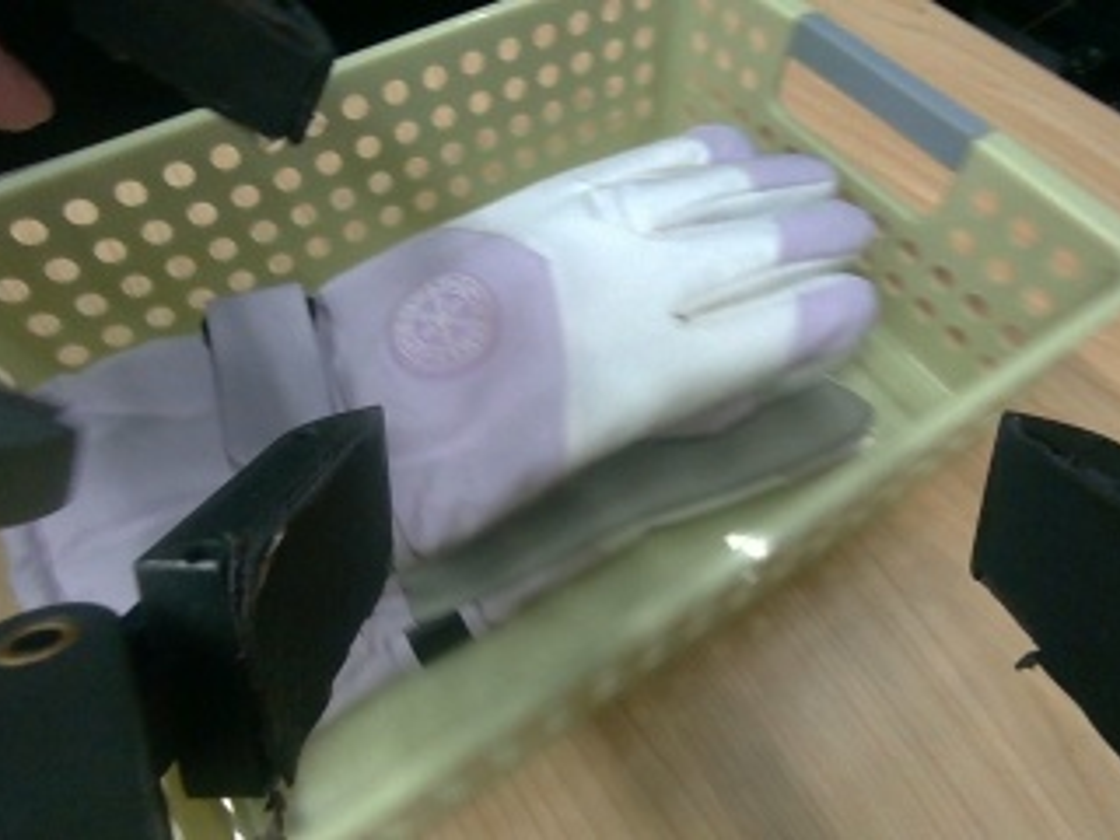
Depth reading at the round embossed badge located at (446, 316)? 20.1 centimetres
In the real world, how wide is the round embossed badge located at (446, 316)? 2.7 centimetres
